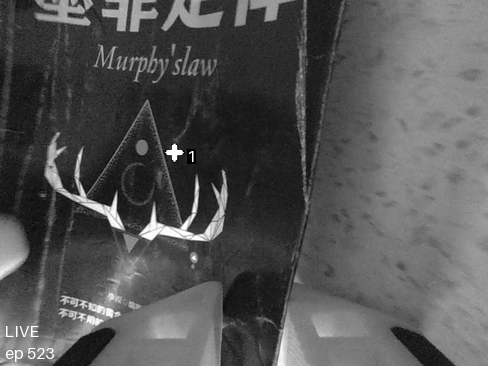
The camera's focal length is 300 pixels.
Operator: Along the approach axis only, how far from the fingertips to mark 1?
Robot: about 2.2 centimetres
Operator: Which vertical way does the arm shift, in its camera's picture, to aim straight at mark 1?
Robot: up
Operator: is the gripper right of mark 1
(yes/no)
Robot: yes
